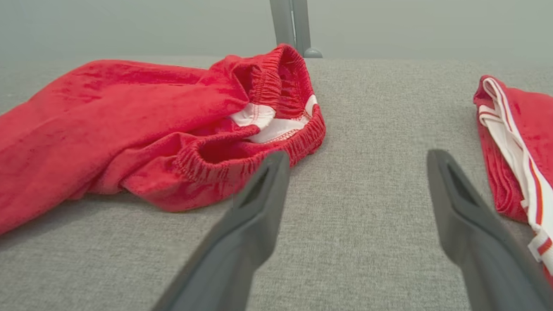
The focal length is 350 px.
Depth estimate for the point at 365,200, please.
22.6 centimetres
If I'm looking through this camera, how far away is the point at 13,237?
25.4 centimetres
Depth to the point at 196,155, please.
20.8 centimetres
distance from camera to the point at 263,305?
19.2 centimetres
